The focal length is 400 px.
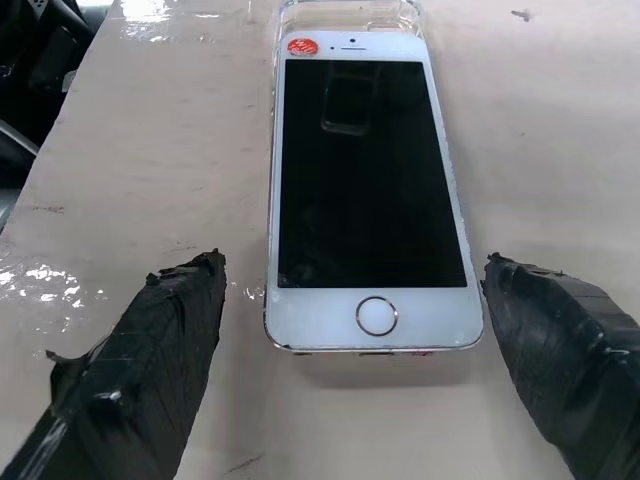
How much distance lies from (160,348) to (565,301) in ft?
0.230

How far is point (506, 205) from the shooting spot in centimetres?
12.6

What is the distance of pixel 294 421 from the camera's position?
9.9 centimetres

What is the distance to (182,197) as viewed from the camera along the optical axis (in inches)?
5.13

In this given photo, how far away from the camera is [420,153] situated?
11.9 cm

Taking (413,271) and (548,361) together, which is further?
(413,271)

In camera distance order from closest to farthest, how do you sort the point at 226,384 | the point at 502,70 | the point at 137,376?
the point at 137,376 < the point at 226,384 < the point at 502,70

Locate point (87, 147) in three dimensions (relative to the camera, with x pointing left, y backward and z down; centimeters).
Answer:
(8.1, -14.0, -3.3)

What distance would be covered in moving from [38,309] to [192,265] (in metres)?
0.060

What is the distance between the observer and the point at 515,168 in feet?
0.434

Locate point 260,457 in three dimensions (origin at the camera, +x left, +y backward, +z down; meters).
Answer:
(0.013, -0.095, 0.053)

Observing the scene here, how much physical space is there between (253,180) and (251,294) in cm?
4.0

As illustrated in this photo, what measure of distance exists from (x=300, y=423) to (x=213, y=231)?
62 mm

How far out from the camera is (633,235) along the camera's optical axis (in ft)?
0.394

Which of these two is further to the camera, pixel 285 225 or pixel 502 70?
pixel 502 70

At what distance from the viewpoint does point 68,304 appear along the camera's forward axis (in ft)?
0.376

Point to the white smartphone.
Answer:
[368, 190]

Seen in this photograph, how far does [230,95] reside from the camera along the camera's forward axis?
5.94 inches
